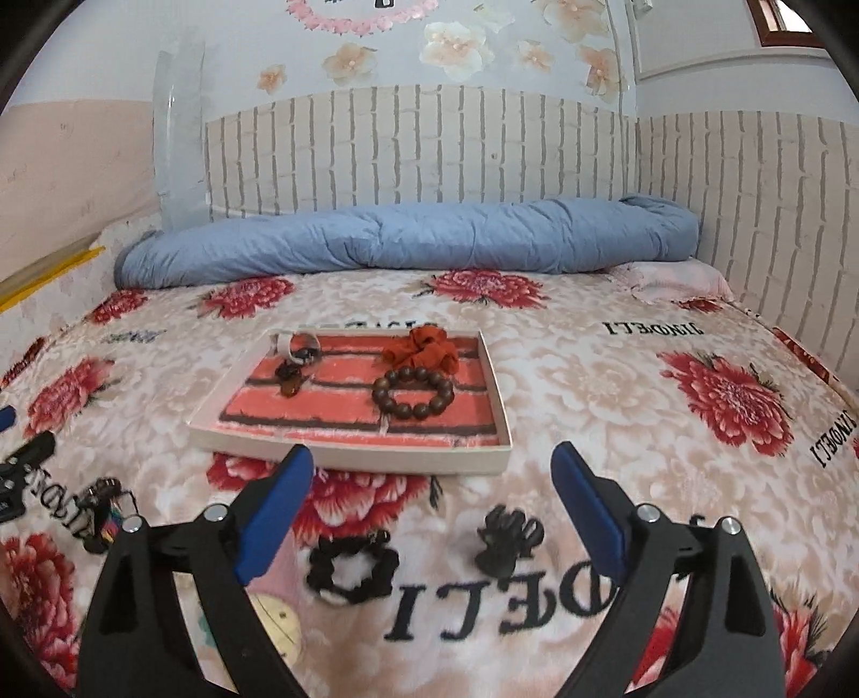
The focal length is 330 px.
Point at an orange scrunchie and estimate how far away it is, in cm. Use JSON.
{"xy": [428, 347], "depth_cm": 43.3}
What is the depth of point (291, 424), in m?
0.338
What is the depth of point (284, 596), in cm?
16.4
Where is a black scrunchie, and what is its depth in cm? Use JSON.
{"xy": [377, 585], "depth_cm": 18.3}
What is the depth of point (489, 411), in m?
0.370
